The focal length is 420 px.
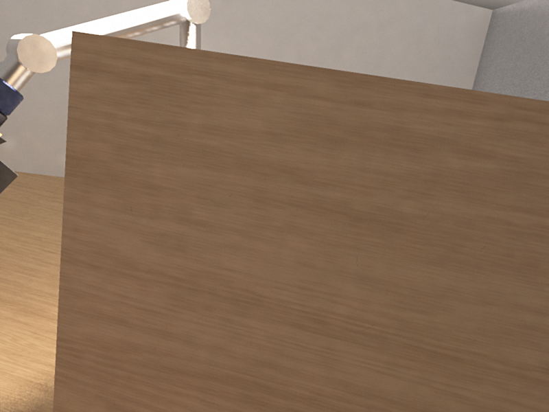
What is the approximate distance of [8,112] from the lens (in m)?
0.712

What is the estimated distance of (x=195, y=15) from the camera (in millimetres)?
894

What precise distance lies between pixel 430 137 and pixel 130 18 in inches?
25.07

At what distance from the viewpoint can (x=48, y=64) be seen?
724 mm

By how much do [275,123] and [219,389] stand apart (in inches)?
15.44

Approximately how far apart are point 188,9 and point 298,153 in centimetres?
54.3

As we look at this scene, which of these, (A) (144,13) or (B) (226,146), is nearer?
(B) (226,146)

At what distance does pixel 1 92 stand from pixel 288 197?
1.716 ft

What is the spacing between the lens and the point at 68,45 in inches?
29.38

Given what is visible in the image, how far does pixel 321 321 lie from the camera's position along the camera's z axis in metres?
0.557

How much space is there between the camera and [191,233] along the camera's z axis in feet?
1.878

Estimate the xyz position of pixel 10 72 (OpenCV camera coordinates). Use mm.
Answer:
(-443, -224, 698)

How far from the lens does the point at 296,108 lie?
0.511 m

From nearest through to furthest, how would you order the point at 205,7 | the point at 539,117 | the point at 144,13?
the point at 539,117
the point at 144,13
the point at 205,7

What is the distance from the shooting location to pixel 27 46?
2.280 ft

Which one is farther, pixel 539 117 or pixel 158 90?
pixel 158 90

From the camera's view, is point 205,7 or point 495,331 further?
point 205,7

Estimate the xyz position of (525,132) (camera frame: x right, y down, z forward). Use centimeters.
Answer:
(27.9, -8.2, 46.3)

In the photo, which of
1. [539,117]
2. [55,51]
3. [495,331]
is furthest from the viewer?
[55,51]

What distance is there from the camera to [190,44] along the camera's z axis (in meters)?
0.920

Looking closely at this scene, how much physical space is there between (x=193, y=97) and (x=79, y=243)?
278 millimetres

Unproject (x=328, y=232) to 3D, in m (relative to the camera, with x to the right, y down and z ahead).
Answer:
(0.069, 0.034, 0.532)

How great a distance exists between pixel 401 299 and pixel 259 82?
32.5cm
